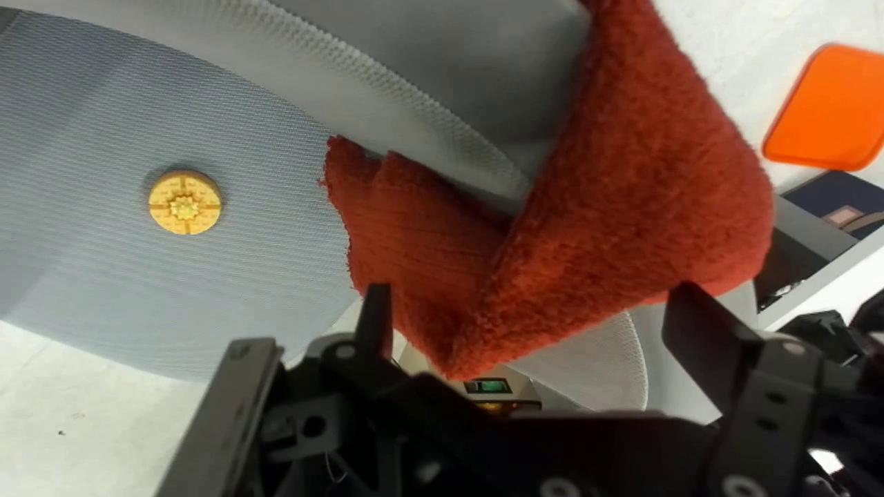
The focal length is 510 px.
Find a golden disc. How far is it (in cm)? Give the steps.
Location: (184, 202)
Edges: (185, 170), (185, 234)
Apparent size = 234 - 170 = 64 px
True size: about 7.7 cm
Depth = focal length * true size / apparent size = 510 * 7.7 / 64 = 61.4 cm
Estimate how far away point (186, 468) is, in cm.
8.2
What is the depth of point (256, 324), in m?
0.702
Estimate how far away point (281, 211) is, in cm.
62.1
